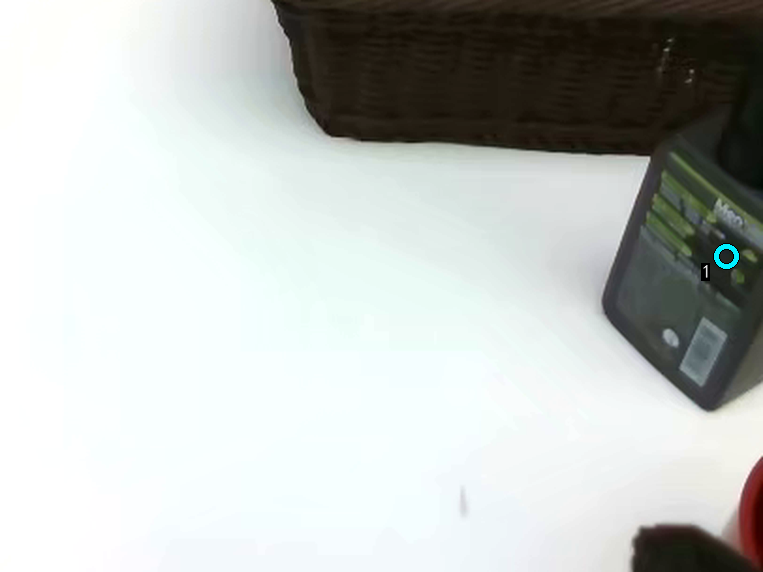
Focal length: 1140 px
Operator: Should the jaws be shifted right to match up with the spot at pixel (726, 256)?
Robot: Yes.
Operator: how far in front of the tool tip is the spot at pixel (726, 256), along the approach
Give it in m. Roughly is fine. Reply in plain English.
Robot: 0.26 m in the pointing direction.
